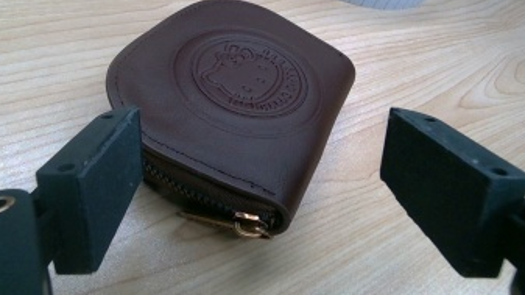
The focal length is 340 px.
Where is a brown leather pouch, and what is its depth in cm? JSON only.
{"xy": [236, 83], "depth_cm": 13.5}
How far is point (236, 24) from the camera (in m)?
0.160
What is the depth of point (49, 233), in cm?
6.1
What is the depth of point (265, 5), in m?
0.230
